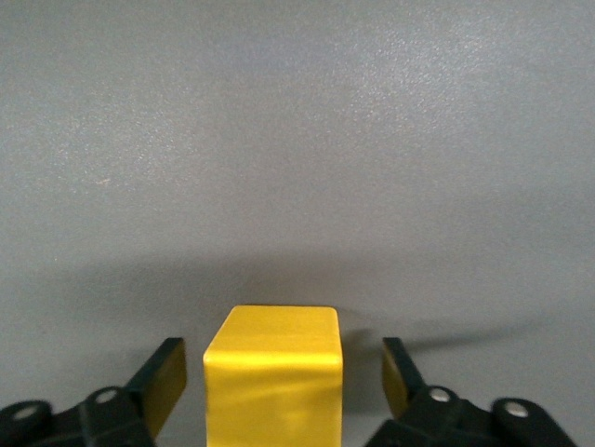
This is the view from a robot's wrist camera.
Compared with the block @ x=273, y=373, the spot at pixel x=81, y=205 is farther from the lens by 0.048 metres.
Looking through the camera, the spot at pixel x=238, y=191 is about 0.168 metres away.
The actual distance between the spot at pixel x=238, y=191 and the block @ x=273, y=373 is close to 0.083 metres.
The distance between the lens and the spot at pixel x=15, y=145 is 0.169 metres.
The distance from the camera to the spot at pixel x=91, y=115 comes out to 0.166 metres.
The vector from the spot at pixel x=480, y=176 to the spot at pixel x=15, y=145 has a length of 0.218 metres.
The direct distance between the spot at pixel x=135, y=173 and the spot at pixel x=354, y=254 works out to 0.110 metres.
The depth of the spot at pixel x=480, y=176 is 0.163 metres.
